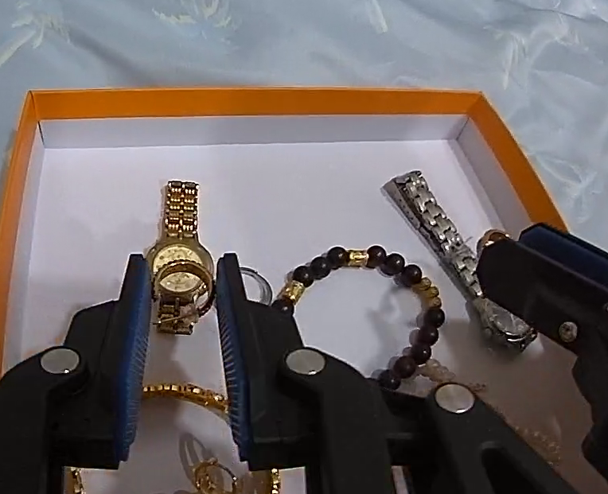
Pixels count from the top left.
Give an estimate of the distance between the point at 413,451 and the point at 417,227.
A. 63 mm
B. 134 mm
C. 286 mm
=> B. 134 mm
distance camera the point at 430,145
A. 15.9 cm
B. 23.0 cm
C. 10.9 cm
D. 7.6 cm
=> B. 23.0 cm
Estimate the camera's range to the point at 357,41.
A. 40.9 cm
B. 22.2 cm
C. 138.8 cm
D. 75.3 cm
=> B. 22.2 cm
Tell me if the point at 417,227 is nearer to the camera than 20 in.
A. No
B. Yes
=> B. Yes
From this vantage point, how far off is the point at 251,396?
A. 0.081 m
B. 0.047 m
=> A. 0.081 m
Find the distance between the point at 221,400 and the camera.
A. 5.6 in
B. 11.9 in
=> A. 5.6 in
